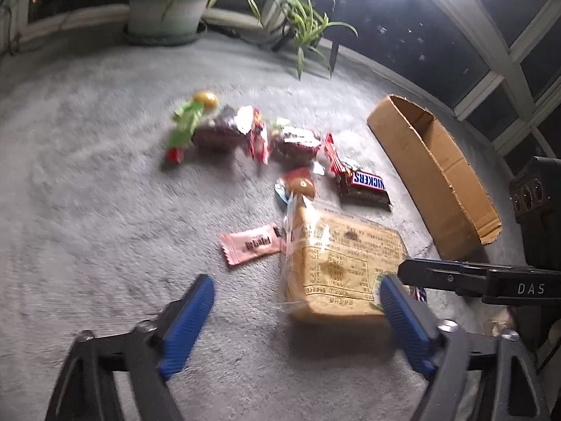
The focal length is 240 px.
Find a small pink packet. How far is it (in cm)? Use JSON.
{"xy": [242, 247], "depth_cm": 17.2}
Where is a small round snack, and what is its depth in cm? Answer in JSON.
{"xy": [204, 96], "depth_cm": 21.4}
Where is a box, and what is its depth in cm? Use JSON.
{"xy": [462, 218], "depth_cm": 23.8}
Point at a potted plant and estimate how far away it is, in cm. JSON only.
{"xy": [302, 27], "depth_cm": 30.8}
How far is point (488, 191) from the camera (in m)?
0.572
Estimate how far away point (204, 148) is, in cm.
19.9
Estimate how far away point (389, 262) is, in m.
0.185
